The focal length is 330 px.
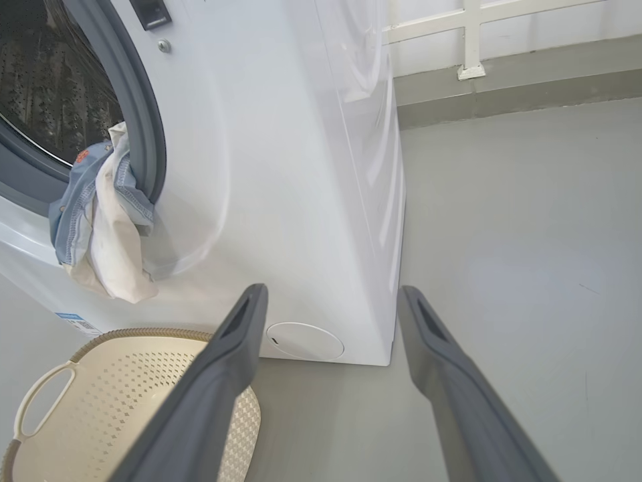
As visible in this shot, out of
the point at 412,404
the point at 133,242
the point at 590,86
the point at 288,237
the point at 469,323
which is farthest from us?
the point at 590,86

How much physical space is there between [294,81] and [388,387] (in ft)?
1.329

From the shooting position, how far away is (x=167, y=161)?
0.967 ft

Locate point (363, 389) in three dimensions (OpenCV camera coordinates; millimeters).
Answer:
(60, 207, 457)

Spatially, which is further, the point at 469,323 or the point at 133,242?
the point at 469,323

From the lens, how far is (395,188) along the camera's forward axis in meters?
0.547

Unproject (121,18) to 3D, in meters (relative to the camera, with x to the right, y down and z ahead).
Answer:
(-0.133, -0.149, 0.212)

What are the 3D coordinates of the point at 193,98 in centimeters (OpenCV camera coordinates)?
(-9.4, -10.6, 24.1)

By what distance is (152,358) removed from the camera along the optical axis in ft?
1.682

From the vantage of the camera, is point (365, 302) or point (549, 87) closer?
point (365, 302)

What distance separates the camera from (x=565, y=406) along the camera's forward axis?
37.2 centimetres

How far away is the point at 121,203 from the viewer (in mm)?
315

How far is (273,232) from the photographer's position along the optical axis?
0.986 feet

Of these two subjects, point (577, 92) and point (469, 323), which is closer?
point (469, 323)

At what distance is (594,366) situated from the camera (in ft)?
1.286

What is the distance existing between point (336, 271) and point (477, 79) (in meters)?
0.833

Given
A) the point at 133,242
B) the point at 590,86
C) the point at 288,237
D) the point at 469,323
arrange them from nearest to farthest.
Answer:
the point at 288,237 → the point at 133,242 → the point at 469,323 → the point at 590,86

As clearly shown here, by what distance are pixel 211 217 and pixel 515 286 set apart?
1.502 feet

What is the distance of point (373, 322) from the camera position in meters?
0.379

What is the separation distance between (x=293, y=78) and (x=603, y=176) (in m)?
0.691

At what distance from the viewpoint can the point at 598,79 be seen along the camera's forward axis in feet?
2.429

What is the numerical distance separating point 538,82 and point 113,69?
0.914 meters

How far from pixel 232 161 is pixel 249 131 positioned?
32 mm
